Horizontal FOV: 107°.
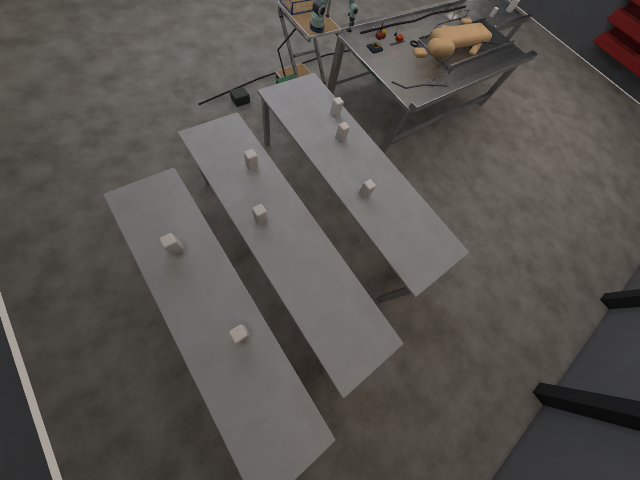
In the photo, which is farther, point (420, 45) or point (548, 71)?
point (548, 71)

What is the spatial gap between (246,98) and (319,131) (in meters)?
1.63

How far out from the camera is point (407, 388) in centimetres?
242.2

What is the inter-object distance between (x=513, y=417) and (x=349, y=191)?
9.595 feet

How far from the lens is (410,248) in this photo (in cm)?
212.4

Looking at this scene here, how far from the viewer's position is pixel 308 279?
1.87m

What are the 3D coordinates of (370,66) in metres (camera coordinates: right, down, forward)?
(0.611, -2.100, 2.867)

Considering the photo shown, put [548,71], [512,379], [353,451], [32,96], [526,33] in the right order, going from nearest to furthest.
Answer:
1. [353,451]
2. [512,379]
3. [32,96]
4. [548,71]
5. [526,33]

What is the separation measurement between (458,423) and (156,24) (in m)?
6.71

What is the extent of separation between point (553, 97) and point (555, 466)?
6.30m

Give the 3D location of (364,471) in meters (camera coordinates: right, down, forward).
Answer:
(0.398, 2.069, 2.117)

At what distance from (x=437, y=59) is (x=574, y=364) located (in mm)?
4115

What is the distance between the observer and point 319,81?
2.72 meters

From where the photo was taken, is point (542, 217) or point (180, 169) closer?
point (180, 169)

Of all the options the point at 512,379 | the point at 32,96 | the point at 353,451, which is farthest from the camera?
the point at 32,96

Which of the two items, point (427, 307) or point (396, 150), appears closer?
point (427, 307)

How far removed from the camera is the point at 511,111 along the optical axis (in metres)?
4.46

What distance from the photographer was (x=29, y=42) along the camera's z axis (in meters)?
3.20

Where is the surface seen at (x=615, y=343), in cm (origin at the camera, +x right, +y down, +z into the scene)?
(335.9, 117.7, 269.3)

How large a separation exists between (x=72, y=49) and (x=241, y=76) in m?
2.25

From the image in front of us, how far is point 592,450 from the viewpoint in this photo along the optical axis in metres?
1.98

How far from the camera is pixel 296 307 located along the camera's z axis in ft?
5.83

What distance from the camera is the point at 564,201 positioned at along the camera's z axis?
380.9 centimetres
